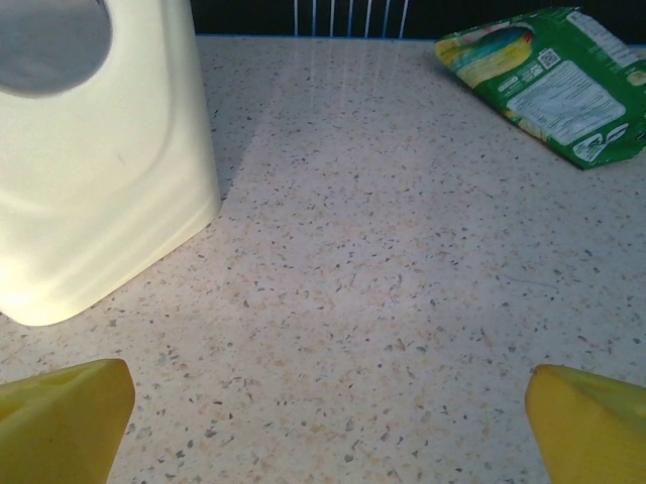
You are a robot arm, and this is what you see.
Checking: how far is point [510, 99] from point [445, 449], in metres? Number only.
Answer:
0.254
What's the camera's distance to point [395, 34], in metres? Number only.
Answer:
0.415
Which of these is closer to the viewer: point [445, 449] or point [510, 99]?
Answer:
point [445, 449]
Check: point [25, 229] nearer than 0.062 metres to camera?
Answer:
No
